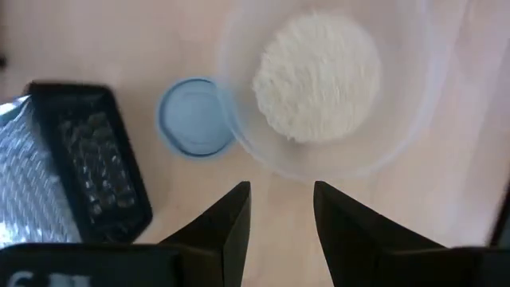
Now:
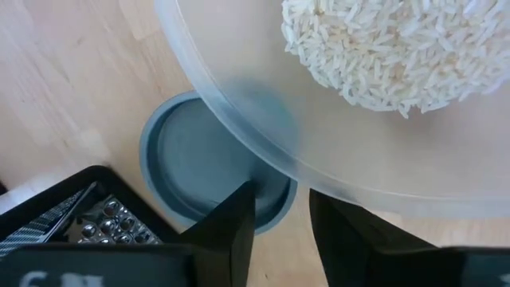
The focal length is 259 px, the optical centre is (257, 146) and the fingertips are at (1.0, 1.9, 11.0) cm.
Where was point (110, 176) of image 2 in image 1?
[110, 98]
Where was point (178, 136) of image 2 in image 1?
[183, 98]
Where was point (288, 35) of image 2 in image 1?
[255, 83]
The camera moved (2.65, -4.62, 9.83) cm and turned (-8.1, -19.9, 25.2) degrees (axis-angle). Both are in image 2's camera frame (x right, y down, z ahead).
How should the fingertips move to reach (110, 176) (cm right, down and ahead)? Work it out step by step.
In image 1: (110, 98)
Lens distortion: small
Without the rotation = (110, 98) rotated by (8.1, 19.9, -25.2) degrees = (196, 111)
Parallax in x = 196 − 110 = 86 px
Pixels from centre = 196 − 257 = -61 px
Depth = (focal length × move right − pixels from centre × move ahead) ÷ parallax = (259 × 2.65 − (-61) × 9.83) ÷ 86 = (686.35 − (-599.63)) ÷ 86 = 1285.98 ÷ 86 = 15.0 cm
Right of the camera = (x − centre x) × depth ÷ focal length = (110 − 257) × 15.0 ÷ 259 = -8.5 cm
Down from the camera = (y − centre y) × depth ÷ focal length = (176 − 146) × 15.0 ÷ 259 = 1.7 cm
Offset = (right, down, depth) − fingertips = (-8.5, 1.7, 15.0) − (1.0, 1.9, 11.0) = (-9.5, -0.2, 4.0) cm
Between the fingers? no
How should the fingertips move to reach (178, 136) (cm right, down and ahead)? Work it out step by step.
In image 1: (183, 98)
Lens distortion: small
Without the rotation = (183, 98) rotated by (8.1, 19.9, -25.2) degrees = (251, 80)
Parallax in x = 251 − 178 = 73 px
Pixels from centre = 251 − 257 = -6 px
Depth = (focal length × move right − pixels from centre × move ahead) ÷ parallax = (259 × 2.65 − (-6) × 9.83) ÷ 73 = (686.35 − (-58.98)) ÷ 73 = 745.33 ÷ 73 = 10.2 cm
Right of the camera = (x − centre x) × depth ÷ focal length = (178 − 257) × 10.2 ÷ 259 = -3.1 cm
Down from the camera = (y − centre y) × depth ÷ focal length = (136 − 146) × 10.2 ÷ 259 = -0.4 cm
Offset = (right, down, depth) − fingertips = (-3.1, -0.4, 10.2) − (1.0, 1.9, 11.0) = (-4.1, -2.3, -0.8) cm
Between the fingers? no
